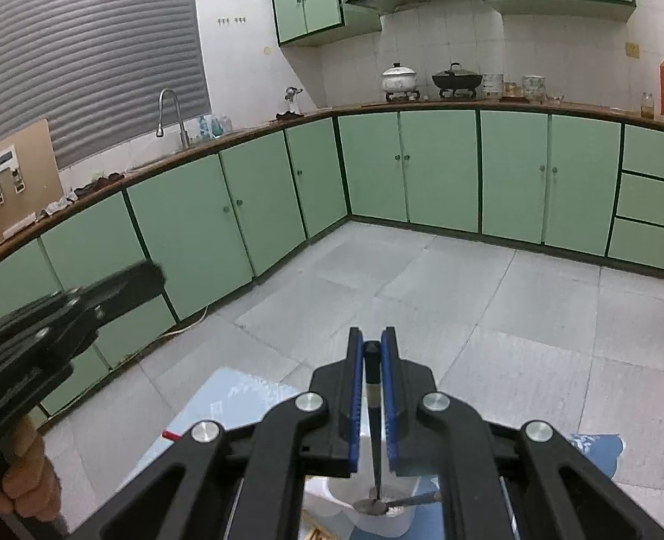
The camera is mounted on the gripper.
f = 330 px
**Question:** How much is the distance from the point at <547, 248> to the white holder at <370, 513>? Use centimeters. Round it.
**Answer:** 172 cm

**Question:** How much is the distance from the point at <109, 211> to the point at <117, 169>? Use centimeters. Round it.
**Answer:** 59 cm

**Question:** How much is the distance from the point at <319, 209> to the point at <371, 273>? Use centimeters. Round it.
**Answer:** 62 cm

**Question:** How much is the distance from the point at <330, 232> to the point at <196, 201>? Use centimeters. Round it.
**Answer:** 103 cm

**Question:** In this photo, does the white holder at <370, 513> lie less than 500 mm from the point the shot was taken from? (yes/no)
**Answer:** Yes

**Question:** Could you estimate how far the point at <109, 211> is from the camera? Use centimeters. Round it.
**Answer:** 115 cm

